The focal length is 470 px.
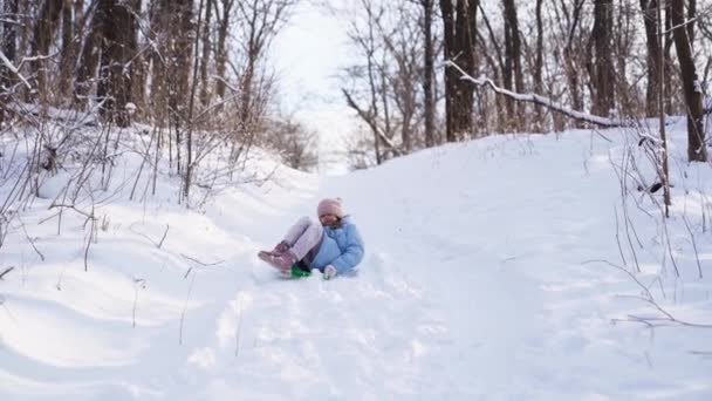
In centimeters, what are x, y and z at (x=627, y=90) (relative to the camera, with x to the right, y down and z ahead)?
(294, -119, 505)

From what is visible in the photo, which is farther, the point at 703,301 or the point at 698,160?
the point at 698,160

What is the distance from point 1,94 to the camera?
2.85m

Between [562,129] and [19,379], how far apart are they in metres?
7.48

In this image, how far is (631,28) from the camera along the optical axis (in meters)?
11.7

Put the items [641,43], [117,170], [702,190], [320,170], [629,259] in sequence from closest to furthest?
[629,259] < [702,190] < [117,170] < [641,43] < [320,170]

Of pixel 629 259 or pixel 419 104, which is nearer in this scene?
pixel 629 259

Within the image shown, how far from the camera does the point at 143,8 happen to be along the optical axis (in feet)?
19.2

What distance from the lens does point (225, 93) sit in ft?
19.9

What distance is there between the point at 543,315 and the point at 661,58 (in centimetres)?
242

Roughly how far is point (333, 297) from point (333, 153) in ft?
85.2

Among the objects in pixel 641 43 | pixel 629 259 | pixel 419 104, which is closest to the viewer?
pixel 629 259

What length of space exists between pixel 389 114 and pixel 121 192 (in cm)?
1867

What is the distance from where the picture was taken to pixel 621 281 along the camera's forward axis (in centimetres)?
237

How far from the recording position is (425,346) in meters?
2.05

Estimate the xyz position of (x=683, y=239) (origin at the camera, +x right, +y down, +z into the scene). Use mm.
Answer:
(1946, 233, 2766)

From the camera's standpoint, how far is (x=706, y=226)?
2914mm

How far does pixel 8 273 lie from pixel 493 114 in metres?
7.77

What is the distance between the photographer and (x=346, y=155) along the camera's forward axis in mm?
27828

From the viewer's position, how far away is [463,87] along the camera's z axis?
32.2 feet

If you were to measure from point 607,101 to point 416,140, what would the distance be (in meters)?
13.0

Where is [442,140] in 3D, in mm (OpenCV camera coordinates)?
(2334, -1635, 12609)

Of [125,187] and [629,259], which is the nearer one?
[629,259]
